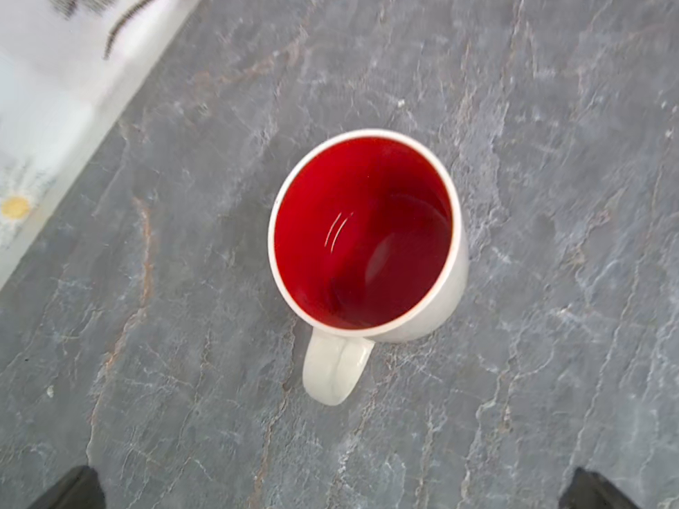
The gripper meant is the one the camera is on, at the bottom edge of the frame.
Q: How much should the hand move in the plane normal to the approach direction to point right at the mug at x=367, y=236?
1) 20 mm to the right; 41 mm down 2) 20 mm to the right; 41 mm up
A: 1
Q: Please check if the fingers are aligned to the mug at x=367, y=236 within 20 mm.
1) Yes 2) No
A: 2
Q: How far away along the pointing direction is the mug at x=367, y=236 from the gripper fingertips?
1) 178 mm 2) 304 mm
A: 1
